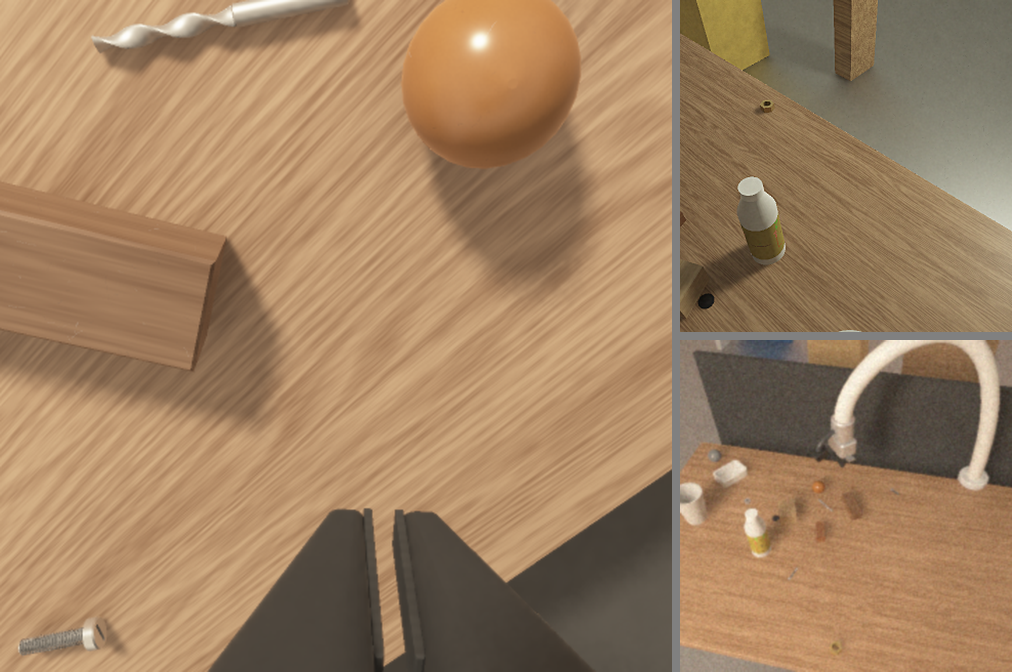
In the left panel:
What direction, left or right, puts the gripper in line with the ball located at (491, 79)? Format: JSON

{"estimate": "right"}

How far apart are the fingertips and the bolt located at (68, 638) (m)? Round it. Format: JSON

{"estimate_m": 0.19}

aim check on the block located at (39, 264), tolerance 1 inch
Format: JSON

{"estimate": false}

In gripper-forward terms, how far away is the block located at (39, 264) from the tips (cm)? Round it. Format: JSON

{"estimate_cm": 7}

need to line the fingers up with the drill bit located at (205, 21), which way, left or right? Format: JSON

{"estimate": "left"}

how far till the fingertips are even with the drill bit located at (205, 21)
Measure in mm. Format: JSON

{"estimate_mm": 94}

